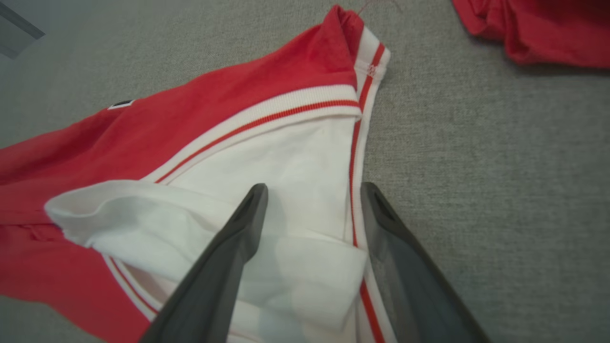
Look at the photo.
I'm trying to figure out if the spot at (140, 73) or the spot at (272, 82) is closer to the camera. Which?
spot at (272, 82)
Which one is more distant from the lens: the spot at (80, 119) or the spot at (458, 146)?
spot at (80, 119)
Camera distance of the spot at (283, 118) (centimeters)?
11.6
